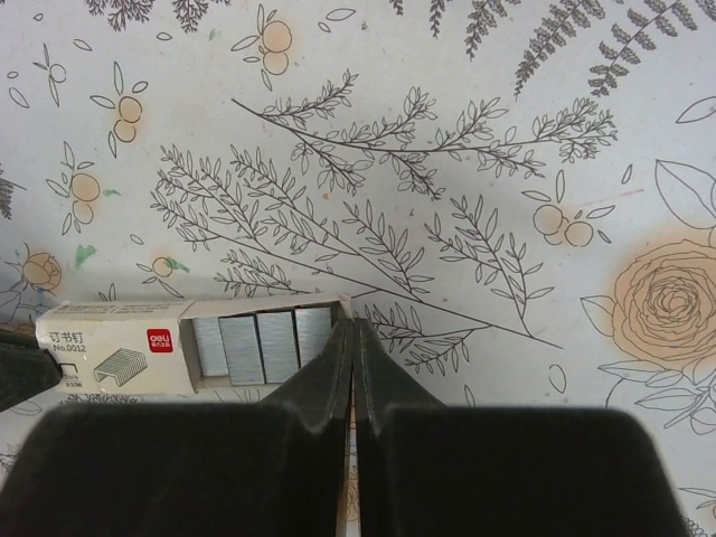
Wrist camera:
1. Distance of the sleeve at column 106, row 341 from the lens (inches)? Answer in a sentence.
Measured from the camera, the sleeve at column 106, row 341 is 5.9 inches away.
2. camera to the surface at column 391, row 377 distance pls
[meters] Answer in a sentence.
The surface at column 391, row 377 sits 0.093 meters from the camera.
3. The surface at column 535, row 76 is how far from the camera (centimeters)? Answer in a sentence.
The surface at column 535, row 76 lies at roughly 12.9 centimeters from the camera.
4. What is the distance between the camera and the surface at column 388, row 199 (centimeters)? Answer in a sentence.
From the lens, the surface at column 388, row 199 is about 14.6 centimeters away.
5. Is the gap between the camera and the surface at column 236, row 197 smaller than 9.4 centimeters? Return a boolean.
false
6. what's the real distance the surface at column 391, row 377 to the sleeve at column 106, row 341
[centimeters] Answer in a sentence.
A straight line from the surface at column 391, row 377 to the sleeve at column 106, row 341 would be 11.0 centimeters long.
